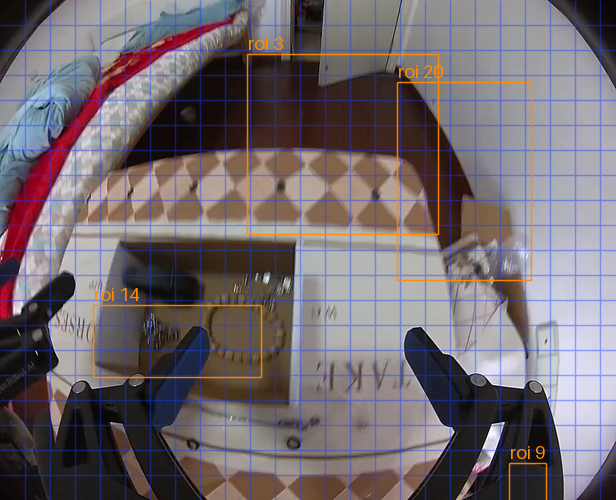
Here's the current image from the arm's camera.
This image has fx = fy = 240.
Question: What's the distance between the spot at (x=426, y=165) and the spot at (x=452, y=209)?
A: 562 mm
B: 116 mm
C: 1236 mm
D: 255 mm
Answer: D

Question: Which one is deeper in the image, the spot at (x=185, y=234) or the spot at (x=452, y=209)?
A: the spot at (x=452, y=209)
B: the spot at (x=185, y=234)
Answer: A

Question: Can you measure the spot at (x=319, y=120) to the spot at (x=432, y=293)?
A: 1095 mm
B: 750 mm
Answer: A

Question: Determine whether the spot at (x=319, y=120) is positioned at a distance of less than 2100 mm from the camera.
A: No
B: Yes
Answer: B

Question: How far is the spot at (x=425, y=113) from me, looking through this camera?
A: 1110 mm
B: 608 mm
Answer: A

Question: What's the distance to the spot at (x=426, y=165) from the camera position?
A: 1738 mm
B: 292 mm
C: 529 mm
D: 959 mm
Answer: D

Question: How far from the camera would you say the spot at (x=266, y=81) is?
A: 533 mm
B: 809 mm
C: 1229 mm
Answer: C

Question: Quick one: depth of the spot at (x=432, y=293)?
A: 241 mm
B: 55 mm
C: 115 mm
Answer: A

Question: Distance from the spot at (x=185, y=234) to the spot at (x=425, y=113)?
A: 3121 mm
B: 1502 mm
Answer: B

